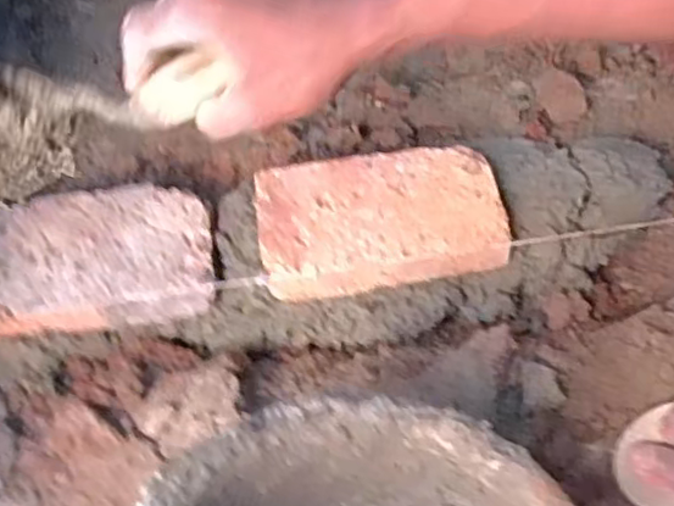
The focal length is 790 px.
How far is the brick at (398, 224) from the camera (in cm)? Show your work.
Endpoints: (257, 240), (503, 201)
Physical size ~ 20.4 cm
Apparent size = sqrt((503 - 257)**2 + (240 - 201)**2) = 249 px
Depth = focal length * physical size / apparent size = 790 * 20.4 / 249 = 64.7 cm
